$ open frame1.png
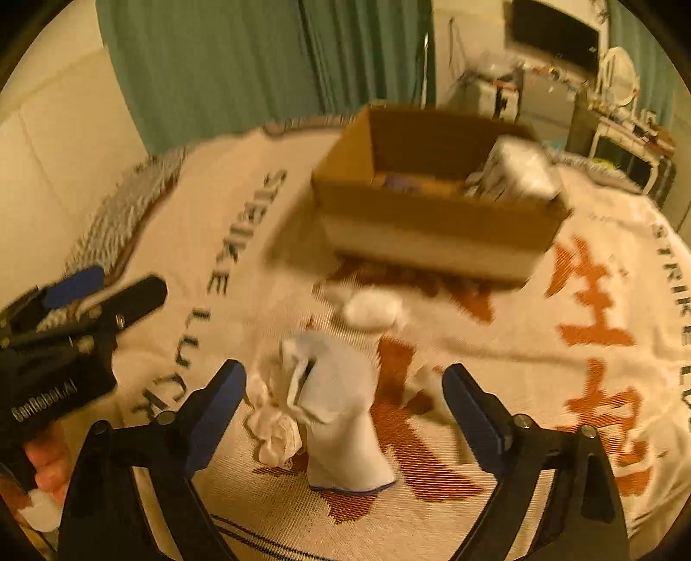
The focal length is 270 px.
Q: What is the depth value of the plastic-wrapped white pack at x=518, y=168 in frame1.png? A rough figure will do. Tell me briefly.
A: Depth: 16 cm.
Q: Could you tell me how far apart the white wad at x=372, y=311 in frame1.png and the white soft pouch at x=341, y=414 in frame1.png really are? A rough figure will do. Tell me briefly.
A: About 10 cm apart.
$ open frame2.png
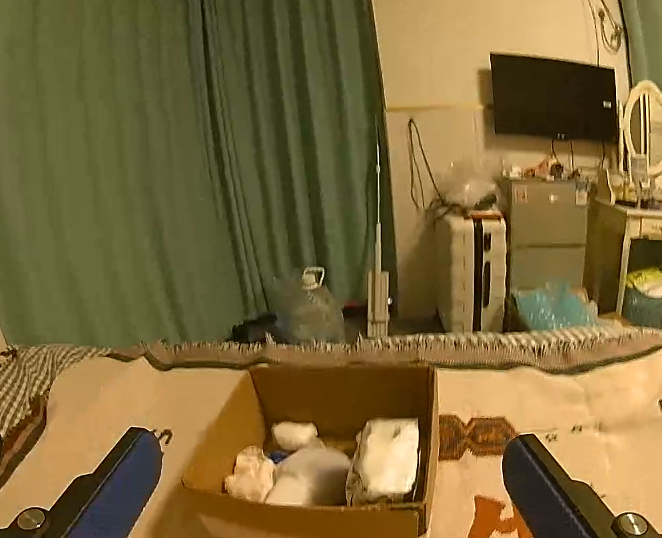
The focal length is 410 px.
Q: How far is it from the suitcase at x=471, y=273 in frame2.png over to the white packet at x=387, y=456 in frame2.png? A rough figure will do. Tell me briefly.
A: I'd say 156 cm.
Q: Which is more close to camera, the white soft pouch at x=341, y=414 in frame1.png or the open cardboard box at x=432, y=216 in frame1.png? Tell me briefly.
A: The white soft pouch, by the look of it.
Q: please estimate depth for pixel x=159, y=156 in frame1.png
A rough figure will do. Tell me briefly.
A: That's 60 cm.
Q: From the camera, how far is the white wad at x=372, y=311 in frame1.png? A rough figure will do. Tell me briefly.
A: 23 cm or so.
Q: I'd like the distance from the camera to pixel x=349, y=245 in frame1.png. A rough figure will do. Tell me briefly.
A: Approximately 26 cm.
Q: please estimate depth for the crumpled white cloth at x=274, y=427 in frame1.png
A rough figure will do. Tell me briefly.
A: That's 17 cm.
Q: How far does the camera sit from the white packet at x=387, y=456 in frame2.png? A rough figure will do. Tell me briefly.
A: 30 cm, roughly.
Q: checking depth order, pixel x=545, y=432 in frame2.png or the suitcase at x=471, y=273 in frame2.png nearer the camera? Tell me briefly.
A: Pixel x=545, y=432 in frame2.png.
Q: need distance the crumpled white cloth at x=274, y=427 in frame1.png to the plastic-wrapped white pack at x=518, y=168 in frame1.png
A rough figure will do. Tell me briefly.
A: Looks like 27 cm.
